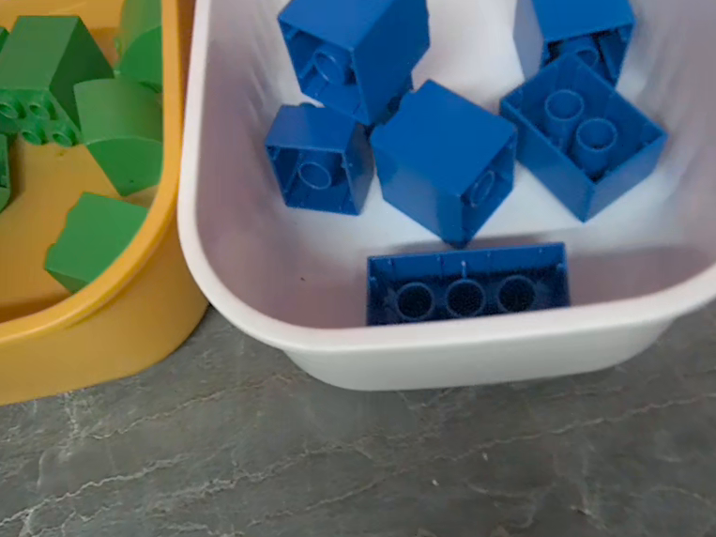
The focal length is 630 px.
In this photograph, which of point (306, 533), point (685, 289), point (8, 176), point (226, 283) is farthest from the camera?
point (8, 176)

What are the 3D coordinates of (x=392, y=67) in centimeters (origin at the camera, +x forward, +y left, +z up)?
(22.5, -1.1, 6.2)

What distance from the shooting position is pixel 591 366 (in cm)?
19.1

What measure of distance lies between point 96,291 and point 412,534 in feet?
0.388

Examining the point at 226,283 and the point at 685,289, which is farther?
the point at 226,283

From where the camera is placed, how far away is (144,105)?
0.882 feet

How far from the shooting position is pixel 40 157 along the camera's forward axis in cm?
29.6

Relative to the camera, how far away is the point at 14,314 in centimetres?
25.9

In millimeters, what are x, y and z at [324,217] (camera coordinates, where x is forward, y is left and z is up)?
(254, 14, 17)

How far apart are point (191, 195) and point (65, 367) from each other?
7.5cm

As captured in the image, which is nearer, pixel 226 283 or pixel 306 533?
pixel 226 283

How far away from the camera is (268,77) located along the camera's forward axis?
0.886ft

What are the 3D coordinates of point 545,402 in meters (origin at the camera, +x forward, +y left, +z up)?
(0.208, -0.062, -0.042)

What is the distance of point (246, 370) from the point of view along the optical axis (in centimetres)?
23.2

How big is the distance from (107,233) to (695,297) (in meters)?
0.186

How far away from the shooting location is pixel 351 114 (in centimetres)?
23.1

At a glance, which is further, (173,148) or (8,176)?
(8,176)

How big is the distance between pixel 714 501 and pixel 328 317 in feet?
0.446

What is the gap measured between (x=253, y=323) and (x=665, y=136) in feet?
0.489

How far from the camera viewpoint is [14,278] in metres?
0.267

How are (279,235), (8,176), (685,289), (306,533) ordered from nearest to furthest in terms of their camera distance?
(685,289) → (306,533) → (279,235) → (8,176)

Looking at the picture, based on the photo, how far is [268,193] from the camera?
0.246 m

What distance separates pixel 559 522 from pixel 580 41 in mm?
158
